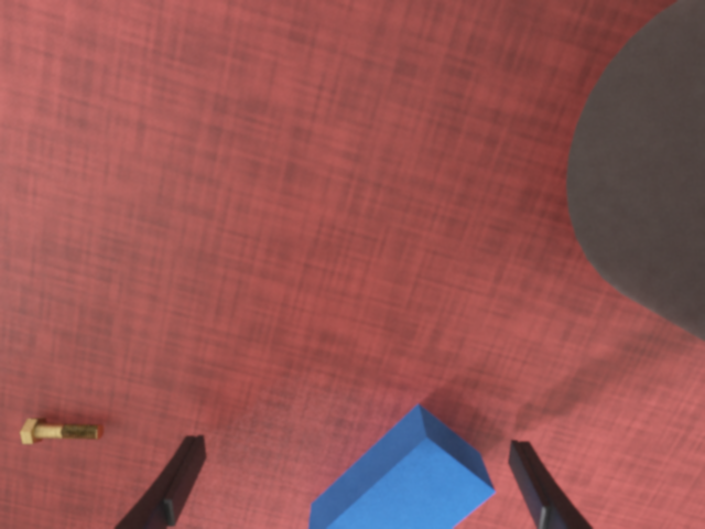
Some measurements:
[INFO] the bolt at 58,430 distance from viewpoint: 12 cm.
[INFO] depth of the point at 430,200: 10 cm.
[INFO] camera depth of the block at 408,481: 11 cm.
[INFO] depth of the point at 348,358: 12 cm.
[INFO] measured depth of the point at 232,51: 9 cm.
